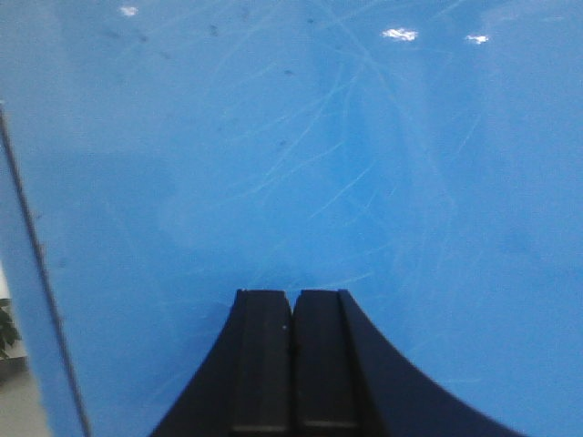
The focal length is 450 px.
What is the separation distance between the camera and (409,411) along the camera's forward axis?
65mm

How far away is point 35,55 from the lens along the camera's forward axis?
14.1 cm

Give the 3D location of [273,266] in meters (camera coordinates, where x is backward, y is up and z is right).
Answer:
(-0.151, -0.022, -0.006)

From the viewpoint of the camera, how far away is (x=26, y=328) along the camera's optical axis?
0.471 feet

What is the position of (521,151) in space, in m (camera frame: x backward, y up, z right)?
(-0.161, 0.018, 0.083)

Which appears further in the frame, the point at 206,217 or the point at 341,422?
the point at 206,217

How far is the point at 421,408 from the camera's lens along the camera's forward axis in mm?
66

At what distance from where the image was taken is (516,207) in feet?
0.53

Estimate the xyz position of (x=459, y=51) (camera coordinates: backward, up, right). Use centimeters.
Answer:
(-15.5, 5.2, 5.8)

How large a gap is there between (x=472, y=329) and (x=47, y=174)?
15.5cm

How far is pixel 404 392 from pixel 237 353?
32 mm

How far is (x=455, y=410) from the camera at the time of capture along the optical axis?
66 mm

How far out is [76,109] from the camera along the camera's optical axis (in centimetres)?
14.3

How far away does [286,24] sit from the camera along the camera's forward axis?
0.485 feet

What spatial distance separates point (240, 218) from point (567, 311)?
12.8cm

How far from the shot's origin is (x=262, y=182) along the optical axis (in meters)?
0.15

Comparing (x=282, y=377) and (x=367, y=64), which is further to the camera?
(x=367, y=64)

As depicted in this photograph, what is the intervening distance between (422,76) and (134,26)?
0.315 ft

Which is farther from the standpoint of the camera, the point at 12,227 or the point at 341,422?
the point at 12,227

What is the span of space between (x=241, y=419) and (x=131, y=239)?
0.302 ft

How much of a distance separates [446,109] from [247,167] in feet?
0.24
